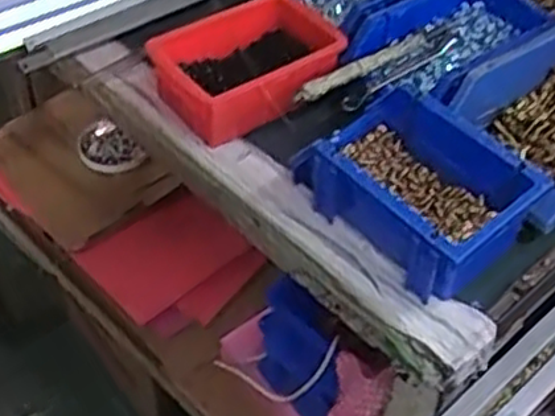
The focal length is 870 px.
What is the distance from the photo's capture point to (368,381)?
2.350 ft

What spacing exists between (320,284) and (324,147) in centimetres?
10.2

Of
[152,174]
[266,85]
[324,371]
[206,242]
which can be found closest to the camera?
[266,85]

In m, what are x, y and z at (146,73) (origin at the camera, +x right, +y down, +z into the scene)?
(-0.114, -0.117, 0.752)

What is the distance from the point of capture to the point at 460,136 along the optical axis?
0.62 metres

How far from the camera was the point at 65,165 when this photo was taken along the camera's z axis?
1167mm

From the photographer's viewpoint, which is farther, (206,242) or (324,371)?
(206,242)

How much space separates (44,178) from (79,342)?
34.7 cm

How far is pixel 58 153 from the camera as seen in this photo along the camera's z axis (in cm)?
117.8

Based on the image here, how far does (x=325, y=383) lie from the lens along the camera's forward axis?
32.63 inches

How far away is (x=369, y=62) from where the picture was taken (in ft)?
2.36

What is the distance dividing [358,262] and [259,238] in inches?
3.40

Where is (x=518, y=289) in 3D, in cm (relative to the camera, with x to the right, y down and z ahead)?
(17.1, 5.8, 61.9)

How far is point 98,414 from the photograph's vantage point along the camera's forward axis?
4.431 feet

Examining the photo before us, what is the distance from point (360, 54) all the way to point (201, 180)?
6.62 inches

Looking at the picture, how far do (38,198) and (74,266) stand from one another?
0.11m

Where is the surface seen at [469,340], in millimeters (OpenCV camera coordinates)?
(130, 90, 590)

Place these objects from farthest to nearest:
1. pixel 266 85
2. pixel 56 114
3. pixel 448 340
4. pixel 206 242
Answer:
pixel 56 114, pixel 206 242, pixel 266 85, pixel 448 340

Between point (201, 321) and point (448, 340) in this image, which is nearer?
point (448, 340)

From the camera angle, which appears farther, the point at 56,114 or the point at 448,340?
the point at 56,114

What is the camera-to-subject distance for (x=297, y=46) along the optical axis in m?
0.75

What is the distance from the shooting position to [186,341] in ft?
3.42

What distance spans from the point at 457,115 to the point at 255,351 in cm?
40.2
